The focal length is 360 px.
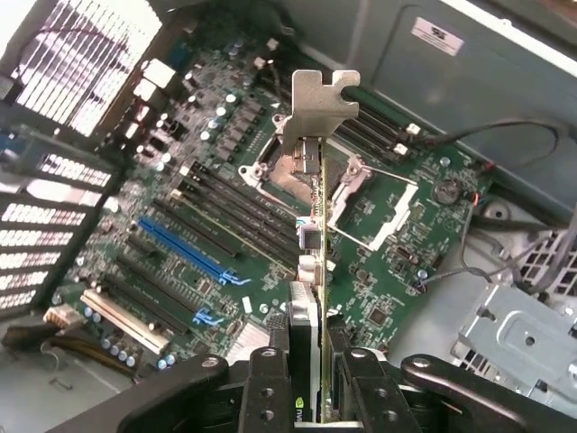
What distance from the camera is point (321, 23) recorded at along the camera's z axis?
273 millimetres

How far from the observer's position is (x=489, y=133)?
0.875ft

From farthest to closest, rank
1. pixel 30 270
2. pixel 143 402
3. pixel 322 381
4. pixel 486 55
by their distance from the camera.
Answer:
1. pixel 30 270
2. pixel 486 55
3. pixel 322 381
4. pixel 143 402

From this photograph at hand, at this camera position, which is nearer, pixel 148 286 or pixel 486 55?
pixel 486 55

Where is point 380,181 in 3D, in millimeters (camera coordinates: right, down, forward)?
(82, -35, 314)

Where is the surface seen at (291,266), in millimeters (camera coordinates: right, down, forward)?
(4, 40, 309)

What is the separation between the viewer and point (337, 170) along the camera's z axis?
1.029 feet

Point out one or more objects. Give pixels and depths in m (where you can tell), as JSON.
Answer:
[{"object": "green motherboard", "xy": [379, 271], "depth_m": 0.310}, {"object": "gpu", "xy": [317, 262]}]

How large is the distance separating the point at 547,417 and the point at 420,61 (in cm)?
22.6

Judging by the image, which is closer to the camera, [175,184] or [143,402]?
[143,402]

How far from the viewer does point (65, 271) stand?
1.068 feet

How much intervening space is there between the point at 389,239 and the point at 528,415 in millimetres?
238

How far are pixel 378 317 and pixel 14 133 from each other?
298 mm

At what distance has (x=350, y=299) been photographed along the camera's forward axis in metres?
0.31

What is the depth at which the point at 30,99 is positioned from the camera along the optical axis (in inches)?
8.88

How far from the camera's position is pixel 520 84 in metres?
0.20

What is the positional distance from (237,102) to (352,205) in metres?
0.14

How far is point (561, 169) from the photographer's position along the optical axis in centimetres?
25.1
